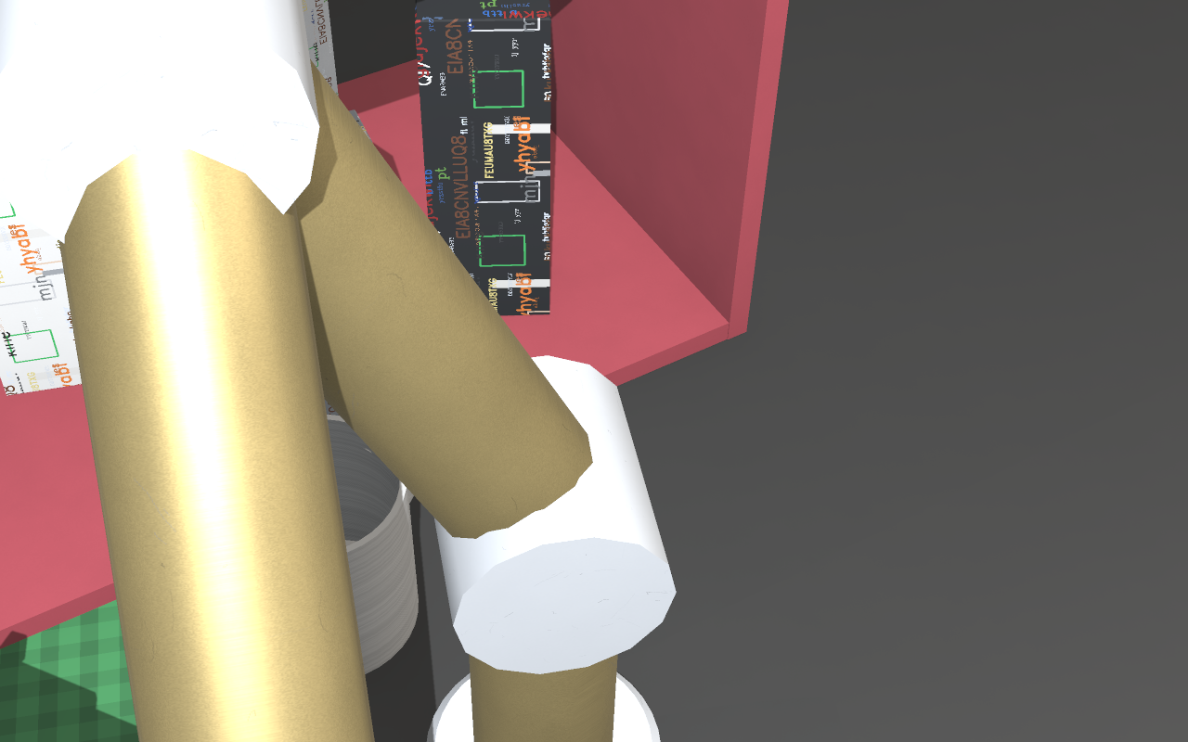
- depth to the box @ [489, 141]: 80.0 centimeters.
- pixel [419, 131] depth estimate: 99.7 centimeters.
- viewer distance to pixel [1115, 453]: 84.8 centimeters.
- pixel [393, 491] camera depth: 74.0 centimeters.
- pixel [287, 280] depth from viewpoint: 39.9 centimeters.
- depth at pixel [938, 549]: 80.3 centimeters.
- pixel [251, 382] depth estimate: 38.8 centimeters.
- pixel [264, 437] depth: 39.0 centimeters.
